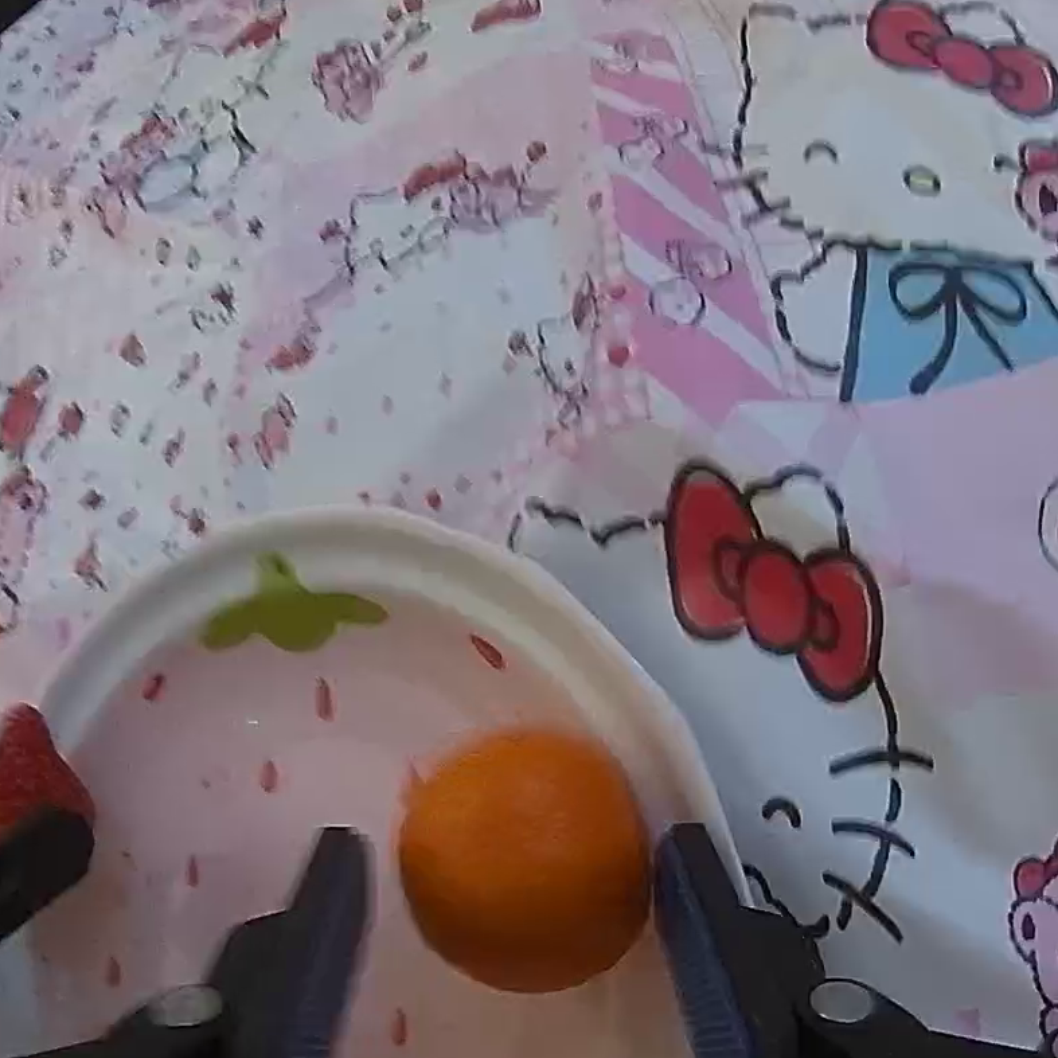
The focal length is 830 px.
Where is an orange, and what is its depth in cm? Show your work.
Position in the image: (526, 846)
Opposite edges: (406, 891), (644, 832)
Size in the image = √((644 - 406)² + (891 - 832)²) = 245 px
True size ≈ 3.2 cm
Distance = focal length × true size / size in the image = 830 × 3.2 / 245 = 10.8 cm
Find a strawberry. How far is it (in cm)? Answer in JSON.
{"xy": [24, 773], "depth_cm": 16.0}
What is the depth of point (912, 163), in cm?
14.7
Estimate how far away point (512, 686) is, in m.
0.160
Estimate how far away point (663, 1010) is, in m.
0.131
